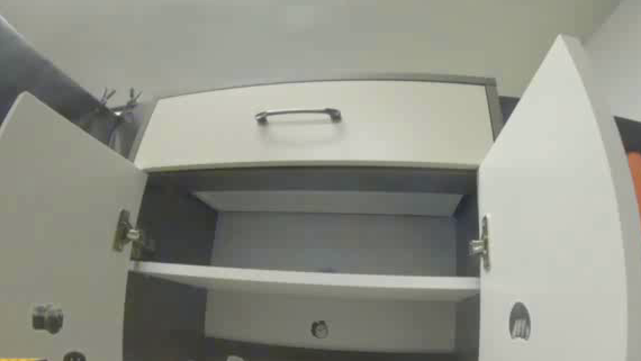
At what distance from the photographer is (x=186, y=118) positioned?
21.11 inches

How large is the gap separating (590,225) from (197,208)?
2.135ft

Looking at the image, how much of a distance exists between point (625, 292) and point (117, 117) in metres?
1.182

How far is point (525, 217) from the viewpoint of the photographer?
25.9 centimetres

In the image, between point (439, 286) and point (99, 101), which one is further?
point (99, 101)

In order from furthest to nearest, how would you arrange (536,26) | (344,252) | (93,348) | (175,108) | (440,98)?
(536,26)
(344,252)
(175,108)
(440,98)
(93,348)

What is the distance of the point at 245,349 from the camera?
2.070 feet

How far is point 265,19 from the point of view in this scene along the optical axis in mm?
1968

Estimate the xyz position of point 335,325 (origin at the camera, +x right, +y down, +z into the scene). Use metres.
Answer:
(0.023, 0.304, 0.621)

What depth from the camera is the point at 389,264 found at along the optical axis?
0.657 metres

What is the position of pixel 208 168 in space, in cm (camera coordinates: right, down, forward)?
(-15.4, -2.4, 48.3)

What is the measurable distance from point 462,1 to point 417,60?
0.588m

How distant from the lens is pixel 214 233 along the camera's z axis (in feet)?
2.434

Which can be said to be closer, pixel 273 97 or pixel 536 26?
pixel 273 97

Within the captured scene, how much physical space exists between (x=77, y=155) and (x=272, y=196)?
34.2 cm

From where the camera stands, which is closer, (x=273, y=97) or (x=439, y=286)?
(x=439, y=286)

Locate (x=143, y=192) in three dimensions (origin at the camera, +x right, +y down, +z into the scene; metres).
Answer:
(-0.272, 0.009, 0.508)

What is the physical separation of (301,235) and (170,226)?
26.5 centimetres

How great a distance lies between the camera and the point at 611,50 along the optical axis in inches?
57.37

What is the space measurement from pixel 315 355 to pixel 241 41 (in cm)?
211.7

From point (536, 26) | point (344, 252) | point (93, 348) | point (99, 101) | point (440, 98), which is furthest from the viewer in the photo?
point (536, 26)

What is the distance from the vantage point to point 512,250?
0.282 meters

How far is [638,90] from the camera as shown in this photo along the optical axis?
1.192m
